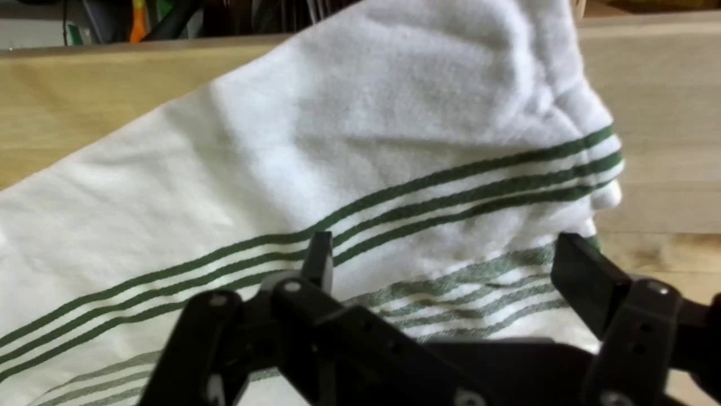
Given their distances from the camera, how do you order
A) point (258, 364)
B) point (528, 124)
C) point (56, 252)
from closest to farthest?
point (258, 364), point (528, 124), point (56, 252)

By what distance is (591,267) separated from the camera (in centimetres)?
13.3

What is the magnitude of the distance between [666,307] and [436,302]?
0.466ft

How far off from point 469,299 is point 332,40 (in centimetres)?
15.6

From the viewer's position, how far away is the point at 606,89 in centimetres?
16.6

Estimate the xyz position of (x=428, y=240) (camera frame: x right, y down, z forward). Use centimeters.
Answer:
(3.4, 1.9, 21.6)

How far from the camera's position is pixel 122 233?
24.0 centimetres

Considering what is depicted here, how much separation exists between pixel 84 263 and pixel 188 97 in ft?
0.474

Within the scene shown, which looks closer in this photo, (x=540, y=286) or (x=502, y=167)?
(x=502, y=167)

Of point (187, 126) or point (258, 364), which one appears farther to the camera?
point (187, 126)

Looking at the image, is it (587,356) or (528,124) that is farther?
(528,124)

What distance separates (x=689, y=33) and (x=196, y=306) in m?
0.192

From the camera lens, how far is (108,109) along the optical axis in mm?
203

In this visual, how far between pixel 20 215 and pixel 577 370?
292mm

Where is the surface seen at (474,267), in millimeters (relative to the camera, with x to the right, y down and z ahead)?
(59, 34, 222)

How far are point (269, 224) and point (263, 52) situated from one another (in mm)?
86

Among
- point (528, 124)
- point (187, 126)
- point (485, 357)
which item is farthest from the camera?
point (187, 126)

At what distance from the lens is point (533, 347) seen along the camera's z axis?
9.4cm

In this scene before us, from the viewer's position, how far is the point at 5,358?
29.3cm

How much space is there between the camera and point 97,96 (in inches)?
7.88

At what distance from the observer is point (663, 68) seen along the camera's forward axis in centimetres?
16.0

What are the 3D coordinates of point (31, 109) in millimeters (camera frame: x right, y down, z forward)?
(-168, -48, 210)

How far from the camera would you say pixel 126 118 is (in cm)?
20.4
